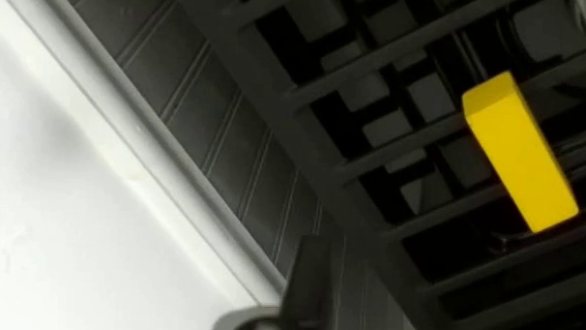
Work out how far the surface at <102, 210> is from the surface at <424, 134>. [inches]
approx 7.0in
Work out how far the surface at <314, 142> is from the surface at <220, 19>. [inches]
approx 3.1in
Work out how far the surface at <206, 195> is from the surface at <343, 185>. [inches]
approx 4.6in
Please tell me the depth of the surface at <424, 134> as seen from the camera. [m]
Approximately 0.373m.
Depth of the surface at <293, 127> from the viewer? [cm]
It's about 37.3cm away.
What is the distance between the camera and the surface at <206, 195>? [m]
It's about 0.473m away.
